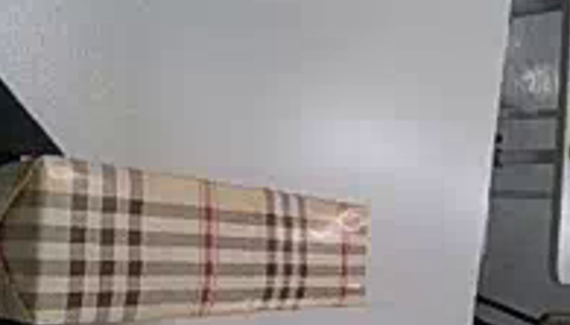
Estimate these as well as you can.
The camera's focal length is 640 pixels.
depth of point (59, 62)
roughly 232mm
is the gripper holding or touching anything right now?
no gripper fingers can be clearly made out, so i can't see it holding anything.
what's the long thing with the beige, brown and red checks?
a plaid box or package
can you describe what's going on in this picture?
a long item with a tartan-style pattern lies at the lower left on a plain pale grey surface. there are some darker, blurry things along the right edge, and a dark patch at the far left. the picture is a bit soft, so fine details are hard to make out.
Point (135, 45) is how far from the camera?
roughly 256mm
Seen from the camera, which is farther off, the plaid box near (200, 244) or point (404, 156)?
point (404, 156)
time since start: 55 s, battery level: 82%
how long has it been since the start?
55 seconds
